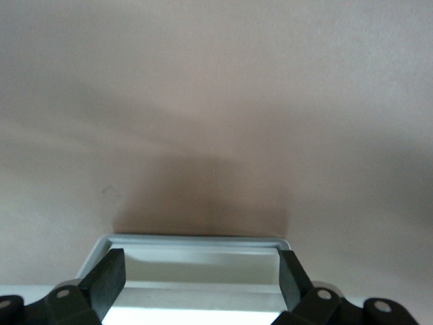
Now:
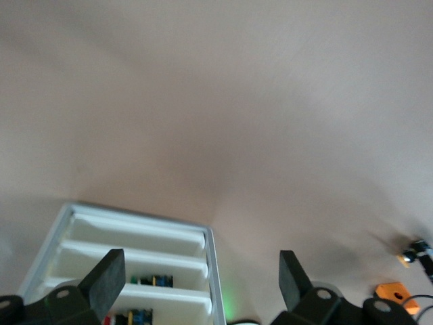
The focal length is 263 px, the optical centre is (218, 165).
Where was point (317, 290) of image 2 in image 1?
on the gripper
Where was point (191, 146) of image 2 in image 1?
[226, 126]
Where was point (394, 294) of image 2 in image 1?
out of view
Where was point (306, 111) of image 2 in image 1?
[387, 17]
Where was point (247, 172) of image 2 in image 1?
[317, 145]
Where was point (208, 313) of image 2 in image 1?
out of view
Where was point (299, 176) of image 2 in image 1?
[403, 132]
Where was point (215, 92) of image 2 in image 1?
[234, 35]
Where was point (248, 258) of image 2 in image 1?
[355, 277]
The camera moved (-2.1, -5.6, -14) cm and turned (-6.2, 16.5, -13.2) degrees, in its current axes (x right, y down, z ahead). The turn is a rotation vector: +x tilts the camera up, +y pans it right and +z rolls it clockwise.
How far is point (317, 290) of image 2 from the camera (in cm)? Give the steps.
Match in image 1: it moves with the camera, so can't triangulate
Depth ≈ 10.9 cm
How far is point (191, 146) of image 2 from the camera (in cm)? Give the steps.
Match in image 1: (226, 126)
Lens distortion: small
With the camera's turn undone = (226, 126) rotated by (6.2, -16.5, 13.2) degrees = (161, 89)
Disparity in y = 89 - 146 = -57 px
Pixels from centre = 89 - 165 = -76 px
Depth = (focal length × move down - pixels from centre × move ahead) / disparity = (263 × (-5.6) - (-76) × (-14)) / (-57) = (-1472.8 - 1064) / (-57) = -2536.8 / (-57) = 44.5 cm
